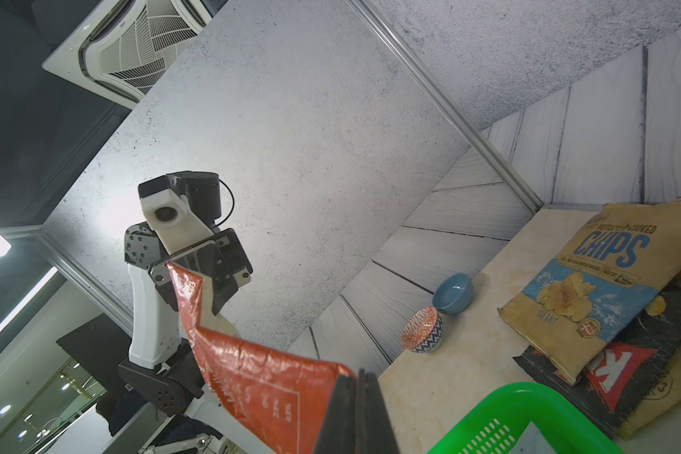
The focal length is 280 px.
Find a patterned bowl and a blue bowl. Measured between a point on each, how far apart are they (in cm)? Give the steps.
Patterned bowl: pixel (421, 334), depth ≈ 64.0 cm
Blue bowl: pixel (452, 297), depth ≈ 69.7 cm
Difference in the image plane ≈ 10.8 cm
Depth difference = 69.7 - 64.0 = 5.7 cm
Total distance = √(difference in the image plane² + depth difference²) = √(10.8² + 5.7²) = 12.2 cm
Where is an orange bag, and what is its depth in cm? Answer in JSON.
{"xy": [273, 388], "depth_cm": 11.0}
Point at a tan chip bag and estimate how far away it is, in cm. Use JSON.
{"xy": [636, 243], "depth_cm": 38.9}
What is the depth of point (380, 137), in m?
0.763
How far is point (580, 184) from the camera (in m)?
0.572
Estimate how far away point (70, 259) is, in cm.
73.4
